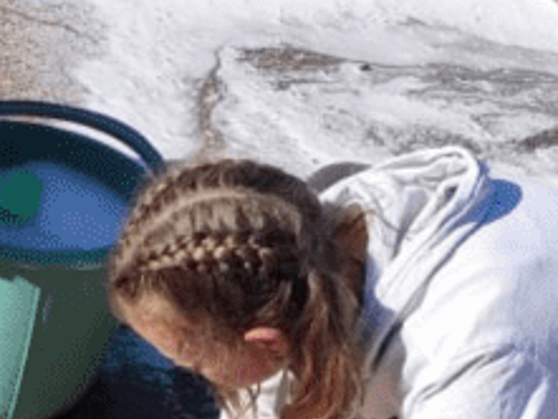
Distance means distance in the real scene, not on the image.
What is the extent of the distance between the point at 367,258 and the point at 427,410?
0.18m

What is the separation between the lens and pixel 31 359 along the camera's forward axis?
2506mm

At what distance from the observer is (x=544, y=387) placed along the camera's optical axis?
178 cm

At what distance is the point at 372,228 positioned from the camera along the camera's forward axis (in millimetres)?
1835

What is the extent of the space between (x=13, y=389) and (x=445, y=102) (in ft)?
5.41

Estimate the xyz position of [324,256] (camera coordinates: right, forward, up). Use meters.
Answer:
(0.05, 1.72, -0.05)

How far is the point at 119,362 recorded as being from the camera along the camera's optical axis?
292cm

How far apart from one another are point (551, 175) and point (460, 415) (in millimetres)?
1998

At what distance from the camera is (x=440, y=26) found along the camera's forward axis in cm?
425

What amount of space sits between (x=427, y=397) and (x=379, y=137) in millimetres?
1973

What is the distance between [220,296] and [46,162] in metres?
1.14

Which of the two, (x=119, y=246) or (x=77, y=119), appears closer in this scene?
(x=119, y=246)

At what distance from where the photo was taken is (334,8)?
4.24m

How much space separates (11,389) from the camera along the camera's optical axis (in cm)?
257

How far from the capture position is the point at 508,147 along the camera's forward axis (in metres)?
3.76

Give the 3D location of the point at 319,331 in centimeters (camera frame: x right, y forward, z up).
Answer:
(4, 171, -13)

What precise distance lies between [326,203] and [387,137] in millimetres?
1858

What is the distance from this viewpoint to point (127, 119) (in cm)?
355

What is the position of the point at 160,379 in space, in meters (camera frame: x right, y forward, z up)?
(-0.21, 2.90, -0.31)
